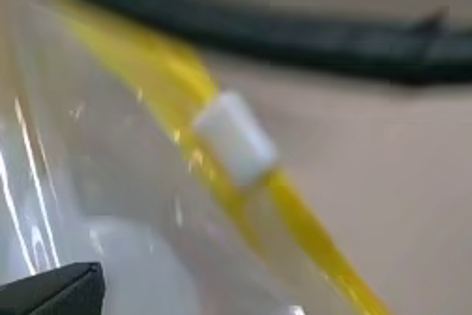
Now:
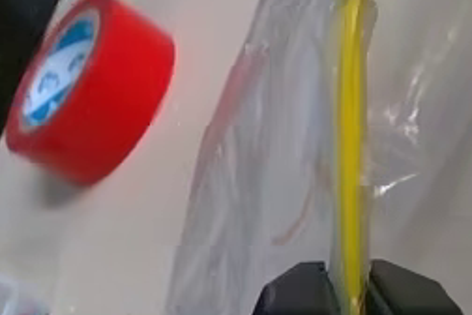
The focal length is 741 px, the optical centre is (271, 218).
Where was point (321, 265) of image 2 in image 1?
on the gripper
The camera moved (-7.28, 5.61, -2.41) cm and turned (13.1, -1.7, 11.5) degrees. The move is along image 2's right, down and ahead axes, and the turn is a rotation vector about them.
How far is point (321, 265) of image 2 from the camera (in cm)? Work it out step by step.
Same point in image 1: it moves with the camera, so can't triangulate
Depth by eye: about 8.8 cm
